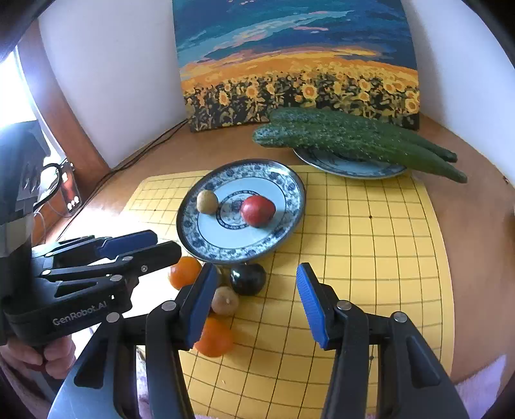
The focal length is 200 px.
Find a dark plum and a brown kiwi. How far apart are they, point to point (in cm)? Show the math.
Dark plum: at (248, 278), depth: about 15.1 cm
Brown kiwi: at (207, 201), depth: about 21.6 cm
Gap across the image: about 8.2 cm
Depth gap = 21.6 - 15.1 = 6.5 cm
Distance = sqrt(gap across the image^2 + depth gap^2) = sqrt(8.2^2 + 6.5^2) = 10.5 cm
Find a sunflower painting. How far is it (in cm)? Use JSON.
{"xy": [299, 64], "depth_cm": 27.4}
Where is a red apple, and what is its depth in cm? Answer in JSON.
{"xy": [258, 211], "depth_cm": 18.5}
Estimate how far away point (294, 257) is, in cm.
17.7
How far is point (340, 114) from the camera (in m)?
0.216
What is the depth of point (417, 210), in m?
0.168
